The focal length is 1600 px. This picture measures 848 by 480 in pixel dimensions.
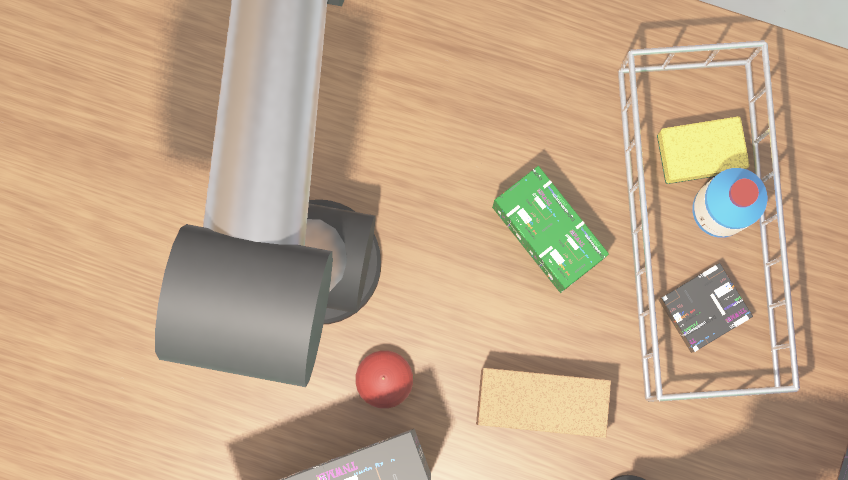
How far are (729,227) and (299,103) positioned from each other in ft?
2.094

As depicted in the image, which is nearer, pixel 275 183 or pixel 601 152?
pixel 275 183

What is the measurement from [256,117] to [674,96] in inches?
28.69

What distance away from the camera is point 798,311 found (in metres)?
1.857

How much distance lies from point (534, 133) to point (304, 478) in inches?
21.42

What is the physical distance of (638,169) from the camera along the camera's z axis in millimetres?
1773

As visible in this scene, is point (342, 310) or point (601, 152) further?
point (601, 152)

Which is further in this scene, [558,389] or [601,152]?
[601,152]

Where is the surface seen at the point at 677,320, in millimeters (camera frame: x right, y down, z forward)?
(290, 92, 1830)

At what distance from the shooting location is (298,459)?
184.2 centimetres

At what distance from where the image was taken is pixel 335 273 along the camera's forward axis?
157.3 centimetres

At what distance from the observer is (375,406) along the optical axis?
1.811 meters

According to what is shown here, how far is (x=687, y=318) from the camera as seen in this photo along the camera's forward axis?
6.003 ft

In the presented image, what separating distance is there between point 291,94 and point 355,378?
0.569m

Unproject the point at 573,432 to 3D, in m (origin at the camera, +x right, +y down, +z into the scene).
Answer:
(0.164, 0.212, 1.758)

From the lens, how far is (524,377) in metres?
1.765

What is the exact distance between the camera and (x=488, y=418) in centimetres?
176.0
